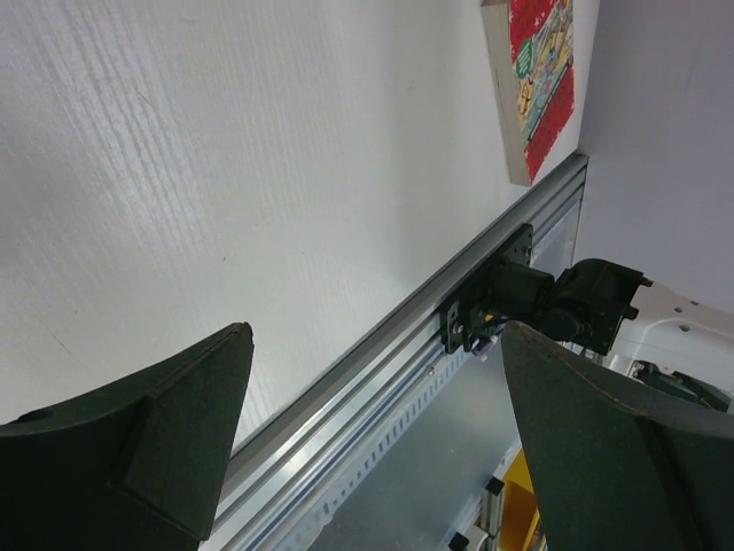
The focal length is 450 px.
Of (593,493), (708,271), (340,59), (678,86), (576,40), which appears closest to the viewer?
(593,493)

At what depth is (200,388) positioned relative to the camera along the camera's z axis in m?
0.11

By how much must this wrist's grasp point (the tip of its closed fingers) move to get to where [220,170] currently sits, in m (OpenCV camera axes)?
(-0.076, -0.071, 0.071)

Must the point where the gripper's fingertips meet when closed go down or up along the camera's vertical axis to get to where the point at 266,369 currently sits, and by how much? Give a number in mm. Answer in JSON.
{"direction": "down", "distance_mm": 41}

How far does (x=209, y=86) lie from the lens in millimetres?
203

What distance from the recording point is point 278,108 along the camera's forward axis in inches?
9.23

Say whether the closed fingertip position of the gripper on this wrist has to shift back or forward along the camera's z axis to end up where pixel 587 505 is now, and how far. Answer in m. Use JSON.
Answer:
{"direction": "back", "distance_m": 0.061}

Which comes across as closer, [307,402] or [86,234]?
[86,234]

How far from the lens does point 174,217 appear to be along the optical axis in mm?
210

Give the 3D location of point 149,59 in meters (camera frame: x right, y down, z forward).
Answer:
(-0.091, -0.088, 0.180)

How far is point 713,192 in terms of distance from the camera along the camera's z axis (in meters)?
0.60

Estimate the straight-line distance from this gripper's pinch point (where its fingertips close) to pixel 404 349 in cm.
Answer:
27.8

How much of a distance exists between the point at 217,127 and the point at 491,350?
0.49 metres

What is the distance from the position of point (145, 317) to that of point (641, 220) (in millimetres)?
707

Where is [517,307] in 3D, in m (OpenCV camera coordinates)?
(0.155, 0.033, 0.477)

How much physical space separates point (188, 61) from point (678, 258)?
0.73 meters

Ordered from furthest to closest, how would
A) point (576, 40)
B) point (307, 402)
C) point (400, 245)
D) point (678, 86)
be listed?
point (678, 86)
point (576, 40)
point (400, 245)
point (307, 402)

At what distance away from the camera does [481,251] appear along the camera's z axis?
481 millimetres

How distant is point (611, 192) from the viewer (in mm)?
687

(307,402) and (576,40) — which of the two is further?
(576,40)

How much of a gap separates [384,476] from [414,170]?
1.050 ft

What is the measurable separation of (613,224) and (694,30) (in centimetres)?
28.0

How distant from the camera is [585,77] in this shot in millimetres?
583

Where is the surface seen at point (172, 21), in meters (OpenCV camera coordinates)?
(-0.082, -0.105, 0.182)

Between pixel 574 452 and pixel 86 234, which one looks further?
pixel 86 234

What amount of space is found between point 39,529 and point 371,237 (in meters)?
0.28

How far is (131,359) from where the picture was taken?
0.21 metres
